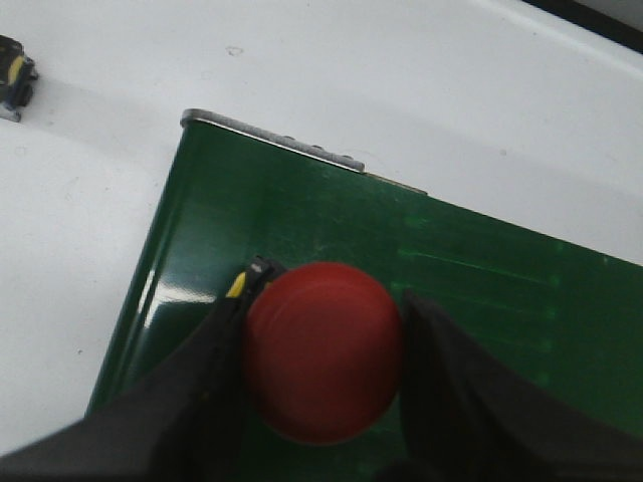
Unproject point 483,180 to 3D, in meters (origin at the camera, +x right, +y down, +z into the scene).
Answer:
(0.104, -0.025, 0.318)

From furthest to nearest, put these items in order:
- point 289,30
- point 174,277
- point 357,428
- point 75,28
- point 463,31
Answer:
1. point 463,31
2. point 289,30
3. point 75,28
4. point 174,277
5. point 357,428

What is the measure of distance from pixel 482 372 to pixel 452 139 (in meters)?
0.251

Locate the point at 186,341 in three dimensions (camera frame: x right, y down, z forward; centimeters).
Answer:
(-2.7, 2.4, 9.7)

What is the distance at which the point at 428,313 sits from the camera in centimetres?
10.9

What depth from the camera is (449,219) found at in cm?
22.6

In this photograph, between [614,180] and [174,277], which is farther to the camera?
[614,180]

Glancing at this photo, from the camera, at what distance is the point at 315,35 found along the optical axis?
0.309 m

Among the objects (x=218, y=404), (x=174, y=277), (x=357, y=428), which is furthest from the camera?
(x=174, y=277)

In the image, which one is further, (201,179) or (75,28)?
(75,28)

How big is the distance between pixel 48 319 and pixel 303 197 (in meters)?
0.141

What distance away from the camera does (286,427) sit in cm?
10.9

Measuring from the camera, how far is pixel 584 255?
23.9 cm

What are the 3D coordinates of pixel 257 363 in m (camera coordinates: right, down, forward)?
(-0.014, 0.032, 0.109)

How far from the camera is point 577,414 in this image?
0.238 ft

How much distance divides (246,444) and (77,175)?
0.162 metres

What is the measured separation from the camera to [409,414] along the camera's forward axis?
0.111 metres

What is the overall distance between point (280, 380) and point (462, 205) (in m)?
0.229

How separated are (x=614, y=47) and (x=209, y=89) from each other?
29.7 centimetres

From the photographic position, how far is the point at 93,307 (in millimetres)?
247

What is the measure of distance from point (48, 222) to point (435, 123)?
23.0cm

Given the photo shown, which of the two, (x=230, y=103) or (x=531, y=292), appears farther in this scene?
(x=230, y=103)

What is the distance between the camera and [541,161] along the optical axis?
0.331 meters
